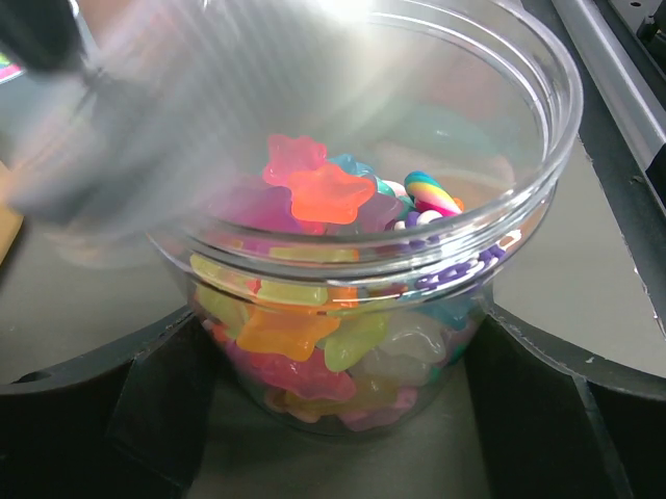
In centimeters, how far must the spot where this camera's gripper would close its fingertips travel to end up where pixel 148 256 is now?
8.2

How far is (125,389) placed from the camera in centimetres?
7.9

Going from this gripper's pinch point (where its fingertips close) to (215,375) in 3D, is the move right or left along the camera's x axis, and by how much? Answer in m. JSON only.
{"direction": "left", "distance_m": 0.042}

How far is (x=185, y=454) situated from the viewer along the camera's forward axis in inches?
4.26

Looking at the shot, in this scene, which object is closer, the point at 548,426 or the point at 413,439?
the point at 548,426

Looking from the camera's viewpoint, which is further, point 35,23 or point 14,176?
point 14,176

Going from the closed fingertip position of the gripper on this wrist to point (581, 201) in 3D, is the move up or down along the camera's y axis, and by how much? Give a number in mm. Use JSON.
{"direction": "up", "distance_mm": 41}

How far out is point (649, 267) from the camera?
0.583 ft

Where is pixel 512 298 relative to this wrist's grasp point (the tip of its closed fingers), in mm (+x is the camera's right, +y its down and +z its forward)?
(66, 0, 6)

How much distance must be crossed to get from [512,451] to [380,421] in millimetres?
36

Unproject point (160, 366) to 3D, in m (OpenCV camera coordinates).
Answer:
(-0.041, 0.027, 0.094)

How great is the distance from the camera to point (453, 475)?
0.120 m

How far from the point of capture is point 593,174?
0.190 metres

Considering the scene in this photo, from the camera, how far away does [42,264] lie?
16.5cm

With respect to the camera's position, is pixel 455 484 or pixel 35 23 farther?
pixel 455 484

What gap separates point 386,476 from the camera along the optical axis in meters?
0.120

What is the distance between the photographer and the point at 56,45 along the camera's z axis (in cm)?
7.0

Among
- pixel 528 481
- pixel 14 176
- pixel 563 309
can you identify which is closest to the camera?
pixel 528 481

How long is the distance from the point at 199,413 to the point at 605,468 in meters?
0.100

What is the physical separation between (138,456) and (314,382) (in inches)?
1.56

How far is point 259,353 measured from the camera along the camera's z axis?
0.086 metres

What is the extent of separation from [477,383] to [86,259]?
155 millimetres

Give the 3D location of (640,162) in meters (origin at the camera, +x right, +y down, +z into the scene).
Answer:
(0.161, -0.047, 0.214)

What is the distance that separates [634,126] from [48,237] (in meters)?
0.295

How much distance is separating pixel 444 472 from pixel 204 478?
7.2cm

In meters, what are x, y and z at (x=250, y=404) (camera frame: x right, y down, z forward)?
(-0.029, 0.051, 0.133)

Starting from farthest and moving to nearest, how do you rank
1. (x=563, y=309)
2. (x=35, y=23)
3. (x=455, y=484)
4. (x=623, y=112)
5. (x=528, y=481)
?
(x=623, y=112) → (x=563, y=309) → (x=455, y=484) → (x=528, y=481) → (x=35, y=23)
